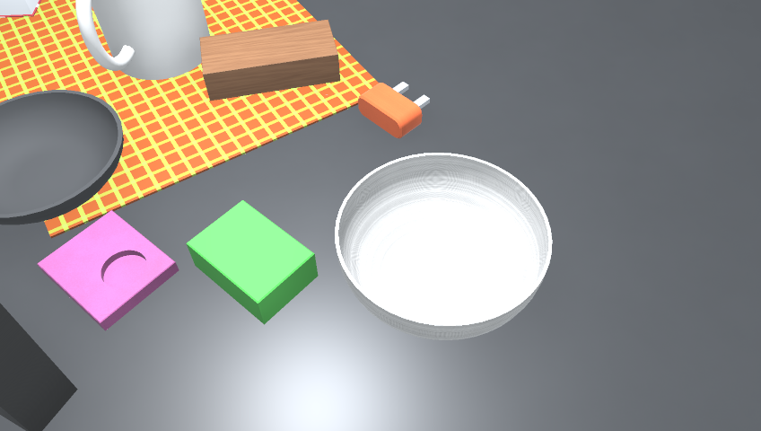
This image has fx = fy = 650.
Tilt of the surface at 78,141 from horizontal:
24°
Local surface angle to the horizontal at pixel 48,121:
44°
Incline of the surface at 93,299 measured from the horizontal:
0°
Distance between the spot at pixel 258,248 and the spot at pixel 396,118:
146 mm
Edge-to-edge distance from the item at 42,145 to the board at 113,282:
14 mm
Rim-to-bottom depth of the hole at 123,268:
5 mm
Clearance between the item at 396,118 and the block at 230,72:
35 mm
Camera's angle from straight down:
39°
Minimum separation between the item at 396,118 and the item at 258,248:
123 mm
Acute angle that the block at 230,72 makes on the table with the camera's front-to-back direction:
78°
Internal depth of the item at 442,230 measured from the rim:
46 mm
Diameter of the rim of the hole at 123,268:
28 mm
